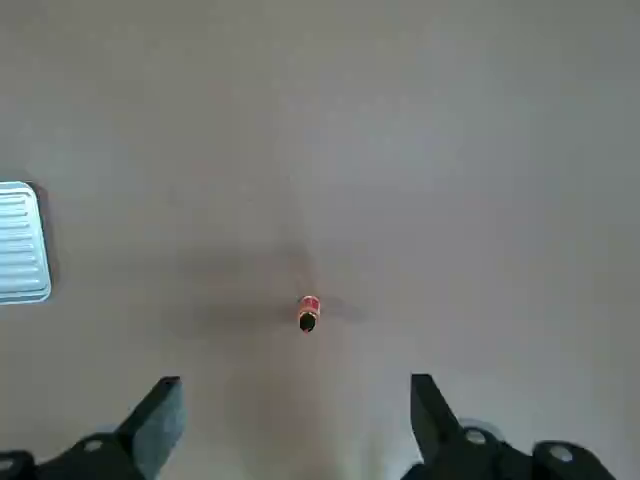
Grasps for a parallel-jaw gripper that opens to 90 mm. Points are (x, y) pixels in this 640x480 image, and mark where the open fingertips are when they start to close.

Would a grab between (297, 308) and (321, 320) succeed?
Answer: Yes

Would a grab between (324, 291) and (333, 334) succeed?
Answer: No

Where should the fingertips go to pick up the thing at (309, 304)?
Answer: [[292, 312], [324, 318]]

